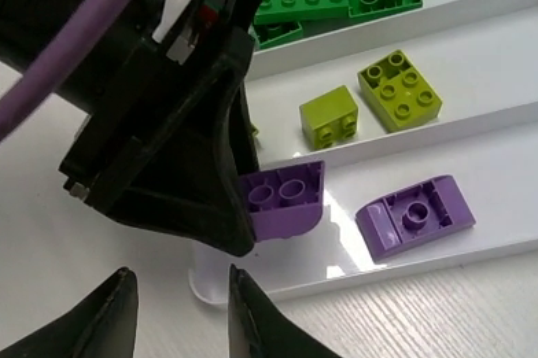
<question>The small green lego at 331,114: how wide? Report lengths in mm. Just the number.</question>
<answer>37</answer>
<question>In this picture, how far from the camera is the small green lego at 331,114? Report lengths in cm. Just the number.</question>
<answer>33.4</answer>
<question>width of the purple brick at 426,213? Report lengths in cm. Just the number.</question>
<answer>3.4</answer>
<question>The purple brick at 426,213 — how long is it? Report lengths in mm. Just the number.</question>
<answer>60</answer>
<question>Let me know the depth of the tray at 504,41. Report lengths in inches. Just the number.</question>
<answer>13.9</answer>
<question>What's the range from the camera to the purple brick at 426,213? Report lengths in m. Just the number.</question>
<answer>0.316</answer>
